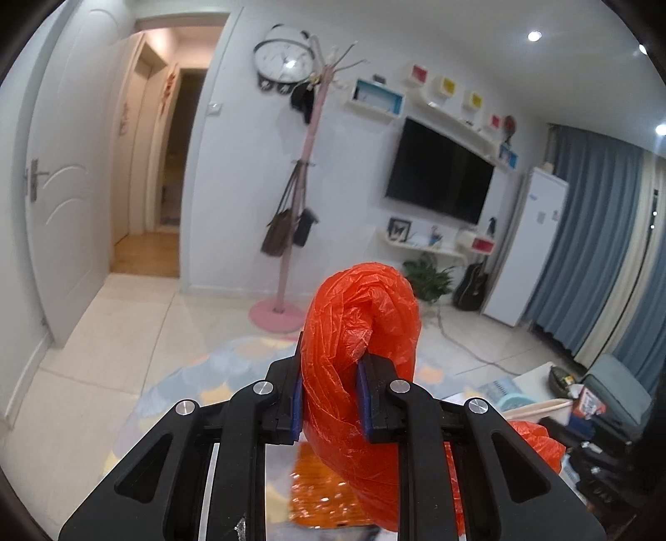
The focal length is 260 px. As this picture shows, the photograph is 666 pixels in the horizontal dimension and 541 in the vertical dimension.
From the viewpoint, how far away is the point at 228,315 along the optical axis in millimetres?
1577

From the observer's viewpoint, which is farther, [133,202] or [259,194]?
[133,202]

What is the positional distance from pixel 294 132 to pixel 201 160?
0.603 m

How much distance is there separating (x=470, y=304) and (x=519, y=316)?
0.606 metres

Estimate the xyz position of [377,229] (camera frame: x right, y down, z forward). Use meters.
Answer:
(0.335, -0.352, 1.881)

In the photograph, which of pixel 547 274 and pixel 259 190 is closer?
pixel 259 190

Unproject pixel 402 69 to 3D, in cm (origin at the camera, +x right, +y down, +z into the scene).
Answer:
(50.4, -149.0, 135.2)

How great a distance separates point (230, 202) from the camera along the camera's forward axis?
1.489 m

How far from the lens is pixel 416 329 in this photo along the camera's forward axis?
0.110 meters

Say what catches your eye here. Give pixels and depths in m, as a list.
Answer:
- crumpled orange plastic bag (362, 333): 0.099 m

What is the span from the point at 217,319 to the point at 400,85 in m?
2.049

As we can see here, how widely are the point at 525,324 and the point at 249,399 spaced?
3.272 m

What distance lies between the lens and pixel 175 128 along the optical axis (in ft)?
7.345

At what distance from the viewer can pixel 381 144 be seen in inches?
62.80

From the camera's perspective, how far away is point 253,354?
36.6cm

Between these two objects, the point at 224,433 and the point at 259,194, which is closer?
the point at 224,433

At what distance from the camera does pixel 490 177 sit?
1.913 meters

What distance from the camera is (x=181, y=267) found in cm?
157.2
